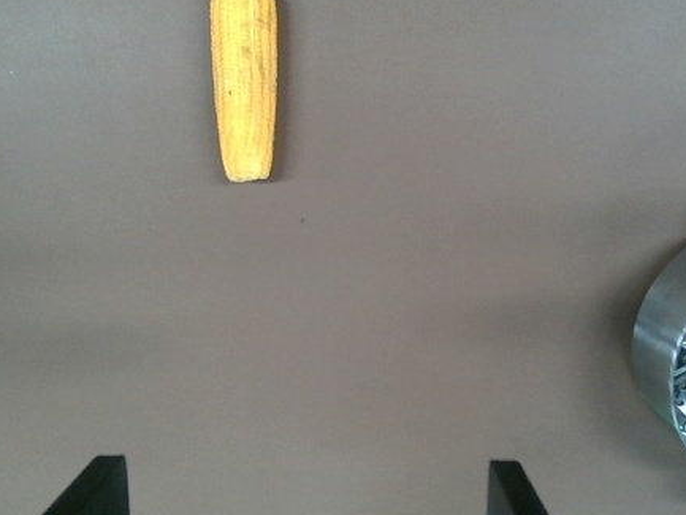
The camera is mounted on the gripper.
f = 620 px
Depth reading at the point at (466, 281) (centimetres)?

The camera is 56 cm from the point at (466, 281).

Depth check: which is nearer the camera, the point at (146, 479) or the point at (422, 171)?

The point at (422, 171) is closest.

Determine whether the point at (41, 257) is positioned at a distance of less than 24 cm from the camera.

No.

